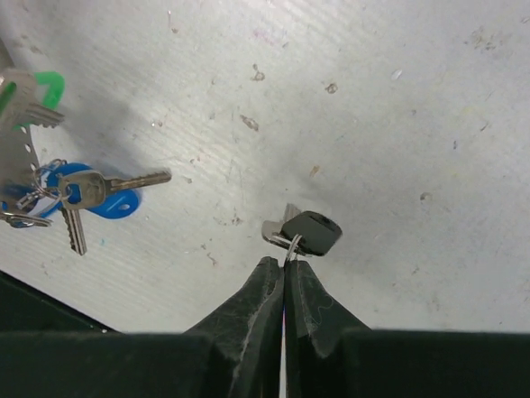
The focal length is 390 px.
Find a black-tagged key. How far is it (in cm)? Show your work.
Pixel: (318, 230)
Endpoints: (297, 247), (324, 216)
Size in the image = √((324 - 297)² + (247 - 216)²) = 41 px
Actual size ≈ 1.6 cm
Distance = focal length · actual size / size in the image = 390 · 1.6 / 41 = 15.2 cm
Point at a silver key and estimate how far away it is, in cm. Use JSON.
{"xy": [95, 185], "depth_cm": 19.1}
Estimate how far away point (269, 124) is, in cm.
20.2
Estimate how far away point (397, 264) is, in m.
0.229
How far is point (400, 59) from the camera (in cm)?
19.1
